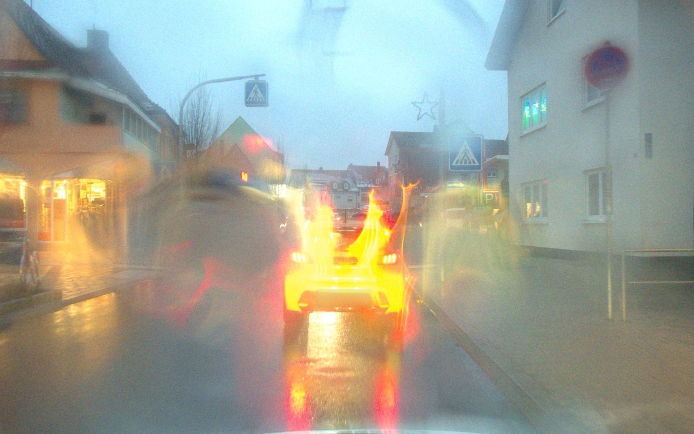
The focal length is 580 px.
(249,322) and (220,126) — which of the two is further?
(220,126)

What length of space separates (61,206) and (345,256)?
67.9ft

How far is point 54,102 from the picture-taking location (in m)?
25.1

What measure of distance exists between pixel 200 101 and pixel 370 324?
18.9 metres

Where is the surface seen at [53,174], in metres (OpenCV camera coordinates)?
(-12.83, -1.61, 25.05)

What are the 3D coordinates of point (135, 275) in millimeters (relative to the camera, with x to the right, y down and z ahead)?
(-5829, 1588, 15690)

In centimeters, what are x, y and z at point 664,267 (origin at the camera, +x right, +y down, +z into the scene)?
(659, 109, 1233)

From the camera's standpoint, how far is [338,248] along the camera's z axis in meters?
7.79

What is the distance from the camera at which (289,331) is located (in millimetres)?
7665

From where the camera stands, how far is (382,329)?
24.9 ft

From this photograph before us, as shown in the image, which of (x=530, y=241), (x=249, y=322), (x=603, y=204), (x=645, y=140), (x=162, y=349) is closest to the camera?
(x=162, y=349)

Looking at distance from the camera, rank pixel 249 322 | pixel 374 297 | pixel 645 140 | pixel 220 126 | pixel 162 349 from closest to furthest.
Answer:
1. pixel 162 349
2. pixel 374 297
3. pixel 249 322
4. pixel 645 140
5. pixel 220 126

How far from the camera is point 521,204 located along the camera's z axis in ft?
64.6

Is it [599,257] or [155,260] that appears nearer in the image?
[599,257]

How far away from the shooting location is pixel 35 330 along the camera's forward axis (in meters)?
8.31

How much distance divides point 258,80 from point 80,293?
31.5 ft

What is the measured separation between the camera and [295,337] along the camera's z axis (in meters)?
7.52

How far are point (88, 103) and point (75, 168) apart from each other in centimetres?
512

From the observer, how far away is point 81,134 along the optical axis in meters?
25.3

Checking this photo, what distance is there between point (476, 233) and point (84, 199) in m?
19.0

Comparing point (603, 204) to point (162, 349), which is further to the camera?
point (603, 204)

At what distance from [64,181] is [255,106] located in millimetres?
10044

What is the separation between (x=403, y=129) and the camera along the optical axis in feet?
44.1
